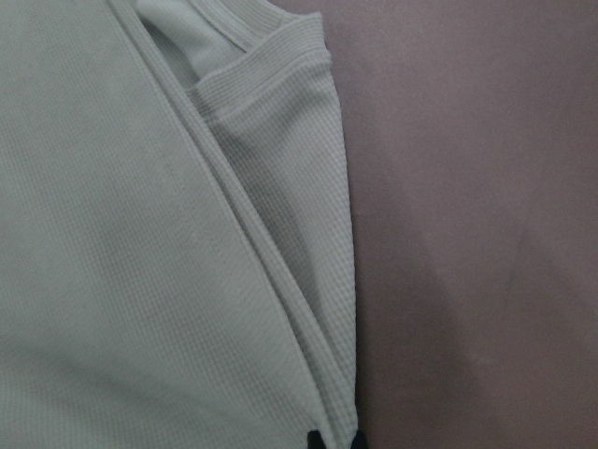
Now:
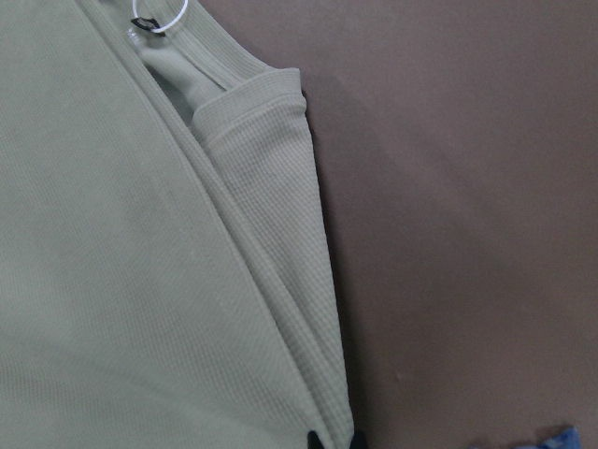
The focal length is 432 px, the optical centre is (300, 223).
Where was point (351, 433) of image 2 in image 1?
moved
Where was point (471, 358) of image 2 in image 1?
out of view
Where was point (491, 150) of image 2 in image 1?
out of view
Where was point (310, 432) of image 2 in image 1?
moved
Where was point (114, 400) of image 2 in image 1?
out of view
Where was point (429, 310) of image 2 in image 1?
out of view
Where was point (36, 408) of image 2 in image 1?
out of view
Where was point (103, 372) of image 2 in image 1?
out of view
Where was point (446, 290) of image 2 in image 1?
out of view
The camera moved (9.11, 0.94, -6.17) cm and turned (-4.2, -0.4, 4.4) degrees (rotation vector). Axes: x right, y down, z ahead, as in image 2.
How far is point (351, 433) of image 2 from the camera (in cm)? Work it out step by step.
Same point in image 1: it moved, so can't triangulate
Depth by eye ≈ 15.2 cm
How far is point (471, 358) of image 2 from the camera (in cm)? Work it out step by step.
Same point in image 1: out of view, so can't triangulate
Depth by eye ≈ 20.3 cm
